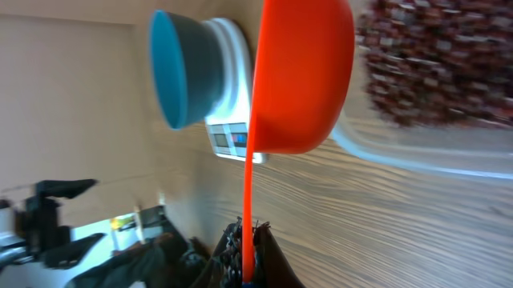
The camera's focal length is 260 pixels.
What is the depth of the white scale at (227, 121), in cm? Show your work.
Real size ≈ 21.5 cm
Edges: (226, 19), (230, 157)
Size in the image = √((230 − 226)² + (157 − 19)²) = 138 px
Depth = focal length × real size ÷ size in the image = 260 × 21.5 ÷ 138 = 40.5 cm
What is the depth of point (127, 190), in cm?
105.5
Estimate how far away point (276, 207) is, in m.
0.383
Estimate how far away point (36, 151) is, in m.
0.866
